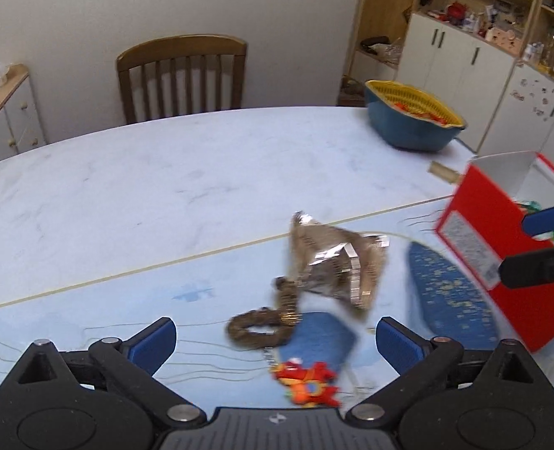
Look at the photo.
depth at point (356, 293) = 24.9 cm
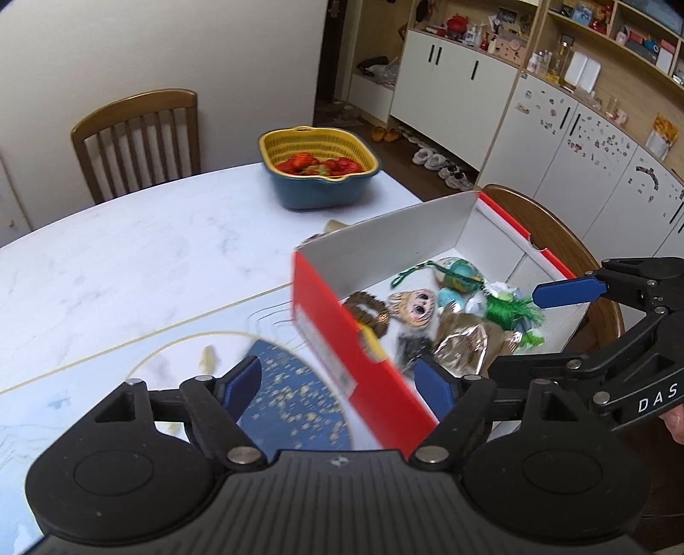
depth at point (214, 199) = 47.7 cm
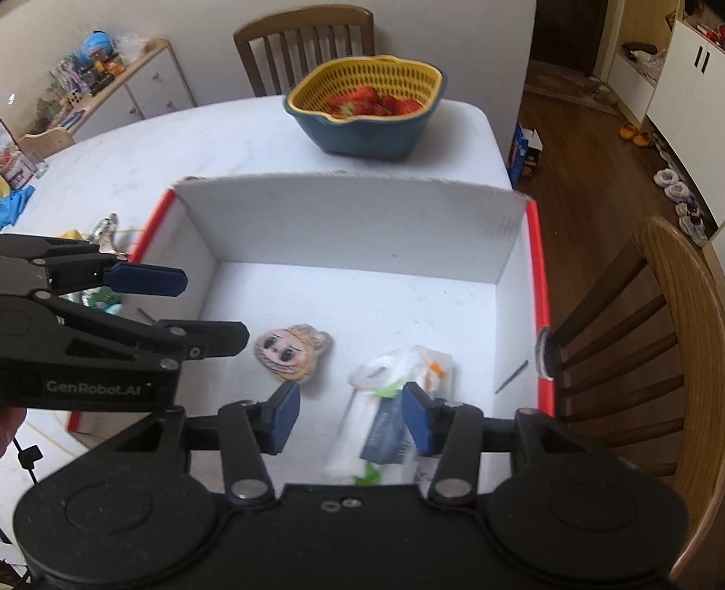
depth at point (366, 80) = 42.4 cm
